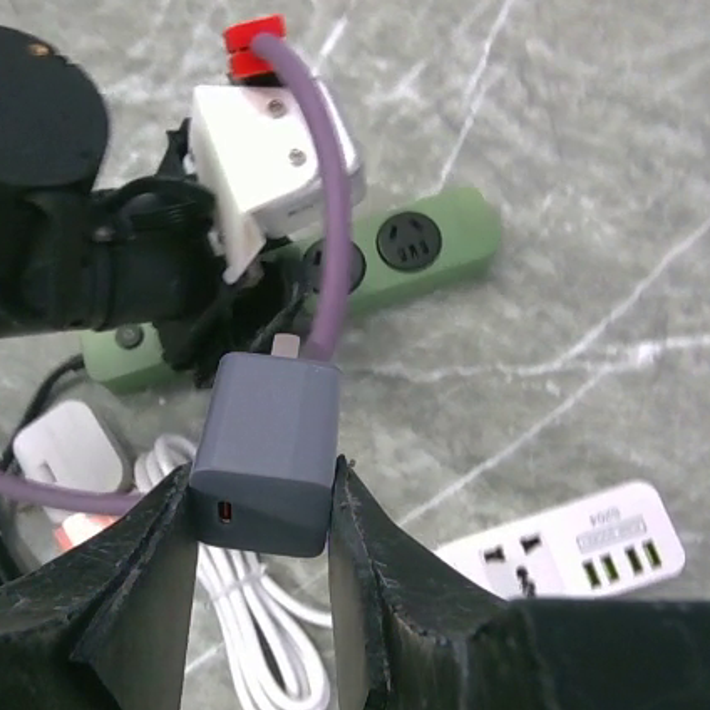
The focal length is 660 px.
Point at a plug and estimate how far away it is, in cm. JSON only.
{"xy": [263, 469], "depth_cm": 12.8}
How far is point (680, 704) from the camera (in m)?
0.032
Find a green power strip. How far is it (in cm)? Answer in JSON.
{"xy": [437, 241], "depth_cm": 37.1}
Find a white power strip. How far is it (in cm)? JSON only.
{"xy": [610, 543], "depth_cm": 32.7}
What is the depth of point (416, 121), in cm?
41.9
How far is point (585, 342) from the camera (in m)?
0.378
